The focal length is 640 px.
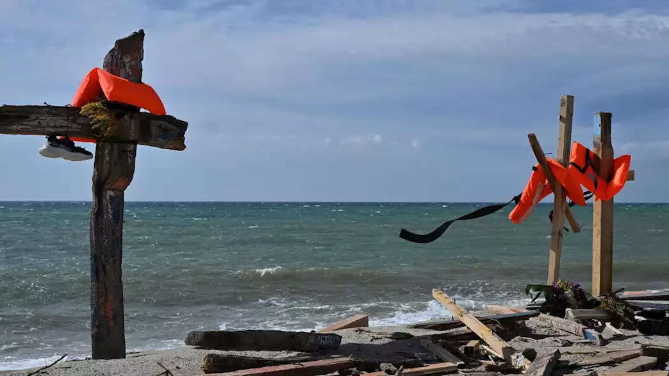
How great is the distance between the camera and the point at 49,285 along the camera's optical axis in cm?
1767

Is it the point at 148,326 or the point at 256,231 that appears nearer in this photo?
the point at 148,326

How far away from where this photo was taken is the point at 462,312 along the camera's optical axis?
8.10m

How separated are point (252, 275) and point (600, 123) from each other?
13.2 meters

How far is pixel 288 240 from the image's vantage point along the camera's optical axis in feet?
115

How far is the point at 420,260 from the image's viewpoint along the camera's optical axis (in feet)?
82.3

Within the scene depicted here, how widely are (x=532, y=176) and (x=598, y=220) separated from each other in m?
1.24

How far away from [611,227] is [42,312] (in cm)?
1143

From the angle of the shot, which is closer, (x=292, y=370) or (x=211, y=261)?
(x=292, y=370)

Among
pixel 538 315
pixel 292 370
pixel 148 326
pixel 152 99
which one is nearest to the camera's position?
pixel 292 370

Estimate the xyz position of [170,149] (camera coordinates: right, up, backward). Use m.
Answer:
(-1.86, 0.44, -7.25)

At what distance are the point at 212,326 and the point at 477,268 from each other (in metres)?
12.6

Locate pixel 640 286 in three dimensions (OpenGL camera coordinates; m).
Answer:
(8.88, -2.85, -18.57)

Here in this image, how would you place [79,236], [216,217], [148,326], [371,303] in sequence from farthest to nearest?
[216,217], [79,236], [371,303], [148,326]

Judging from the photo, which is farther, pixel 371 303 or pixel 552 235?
pixel 371 303

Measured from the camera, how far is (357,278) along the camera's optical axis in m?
19.7

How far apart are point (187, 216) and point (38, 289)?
50.6m

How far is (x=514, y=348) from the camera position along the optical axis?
720cm

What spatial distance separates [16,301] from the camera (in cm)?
1510

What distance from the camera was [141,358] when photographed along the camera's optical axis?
712 centimetres

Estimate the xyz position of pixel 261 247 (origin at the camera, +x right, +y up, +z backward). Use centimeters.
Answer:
(-357, -290, -3120)

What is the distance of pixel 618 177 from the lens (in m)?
9.01

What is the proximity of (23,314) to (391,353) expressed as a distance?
9661mm
